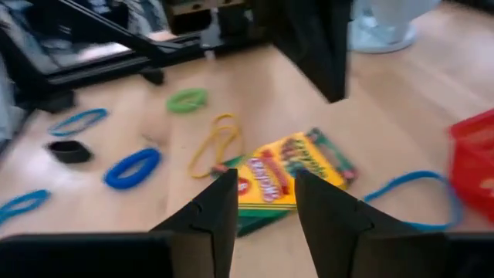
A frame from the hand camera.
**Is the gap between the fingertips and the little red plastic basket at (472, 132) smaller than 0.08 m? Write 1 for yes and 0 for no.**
0

